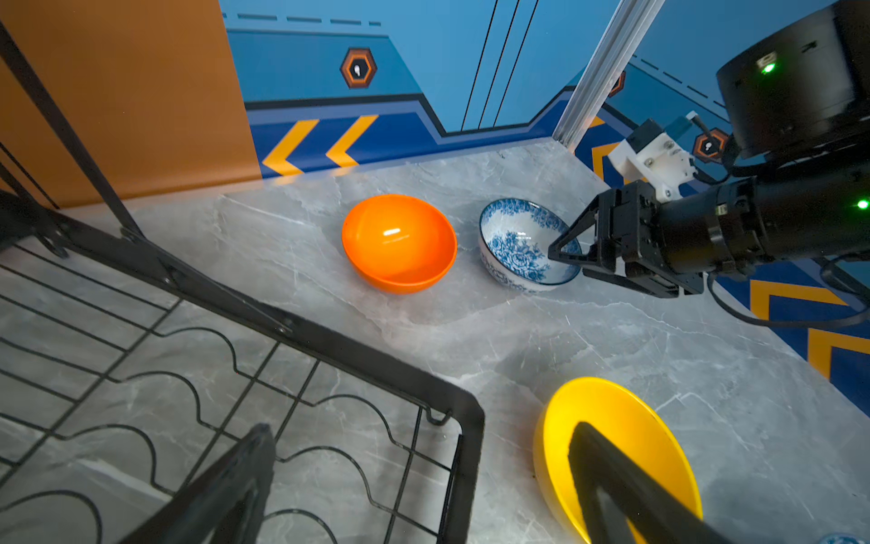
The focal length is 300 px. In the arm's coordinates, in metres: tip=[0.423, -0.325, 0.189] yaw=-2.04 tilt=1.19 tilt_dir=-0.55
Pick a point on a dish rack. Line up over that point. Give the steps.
Dish rack: at (213, 508)
Spot straight below the gripper: (376, 506)
Gap right in the picture ≈ -0.049 m
Gap up in the picture ≈ -0.017 m
Picture right, in the arm's axes = (cos(yaw), sin(yaw)) = (cos(-2.04), sin(-2.04)) = (-0.452, -0.892)
Picture up, in the arm's axes = (-sin(yaw), cos(yaw)) = (0.892, -0.452)
Move = gap right * picture right + gap up * picture up = -0.049 * (-0.452, -0.892) + (-0.017) * (0.892, -0.452) = (0.007, 0.051) m
New position = tip + move = (0.423, -0.325) + (0.007, 0.051) = (0.430, -0.274) m
Length of the move = sqrt(0.007^2 + 0.051^2) = 0.051 m
Lined up already (within 0.02 m)? 0.051 >= 0.02, so no
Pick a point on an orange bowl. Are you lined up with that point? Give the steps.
Orange bowl: at (397, 235)
Spot straight below the gripper: (376, 506)
Gap right in the picture ≈ -0.001 m
Gap up in the picture ≈ 0.220 m
Picture right, in the arm's axes = (cos(yaw), sin(yaw)) = (cos(-2.04), sin(-2.04)) = (-0.452, -0.892)
Picture up, in the arm's axes = (-sin(yaw), cos(yaw)) = (0.892, -0.452)
Move = gap right * picture right + gap up * picture up = -0.001 * (-0.452, -0.892) + 0.220 * (0.892, -0.452) = (0.197, -0.099) m
New position = tip + move = (0.423, -0.325) + (0.197, -0.099) = (0.620, -0.424) m
Length of the move = sqrt(0.197^2 + (-0.099)^2) = 0.220 m
Lined up (within 0.02 m)? 0.220 >= 0.02, so no
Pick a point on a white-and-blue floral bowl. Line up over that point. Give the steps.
White-and-blue floral bowl: at (521, 227)
Spot straight below the gripper: (376, 506)
Gap right in the picture ≈ 0.155 m
Gap up in the picture ≈ 0.262 m
Picture right, in the arm's axes = (cos(yaw), sin(yaw)) = (cos(-2.04), sin(-2.04)) = (-0.452, -0.892)
Picture up, in the arm's axes = (-sin(yaw), cos(yaw)) = (0.892, -0.452)
Move = gap right * picture right + gap up * picture up = 0.155 * (-0.452, -0.892) + 0.262 * (0.892, -0.452) = (0.164, -0.257) m
New position = tip + move = (0.423, -0.325) + (0.164, -0.257) = (0.587, -0.582) m
Length of the move = sqrt(0.164^2 + (-0.257)^2) = 0.305 m
Lined up already (within 0.02 m)? 0.305 >= 0.02, so no
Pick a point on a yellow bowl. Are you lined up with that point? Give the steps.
Yellow bowl: at (596, 401)
Spot straight below the gripper: (376, 506)
Gap right in the picture ≈ 0.170 m
Gap up in the picture ≈ 0.061 m
Picture right, in the arm's axes = (cos(yaw), sin(yaw)) = (cos(-2.04), sin(-2.04)) = (-0.452, -0.892)
Picture up, in the arm's axes = (-sin(yaw), cos(yaw)) = (0.892, -0.452)
Move = gap right * picture right + gap up * picture up = 0.170 * (-0.452, -0.892) + 0.061 * (0.892, -0.452) = (-0.022, -0.179) m
New position = tip + move = (0.423, -0.325) + (-0.022, -0.179) = (0.401, -0.504) m
Length of the move = sqrt((-0.022)^2 + (-0.179)^2) = 0.180 m
Lined up (within 0.02 m)? 0.180 >= 0.02, so no
